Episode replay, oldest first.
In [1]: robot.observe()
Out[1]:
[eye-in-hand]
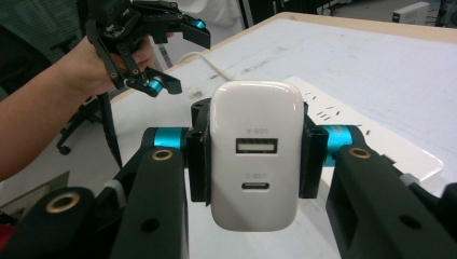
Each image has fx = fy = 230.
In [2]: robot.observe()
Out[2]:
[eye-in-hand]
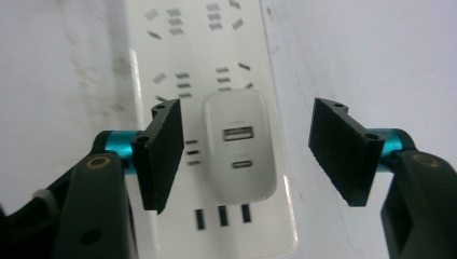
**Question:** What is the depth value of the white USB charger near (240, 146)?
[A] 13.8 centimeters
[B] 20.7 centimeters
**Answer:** A

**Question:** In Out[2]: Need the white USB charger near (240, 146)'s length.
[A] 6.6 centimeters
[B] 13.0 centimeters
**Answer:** A

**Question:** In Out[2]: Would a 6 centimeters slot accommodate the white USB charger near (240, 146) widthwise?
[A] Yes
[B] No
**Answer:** A

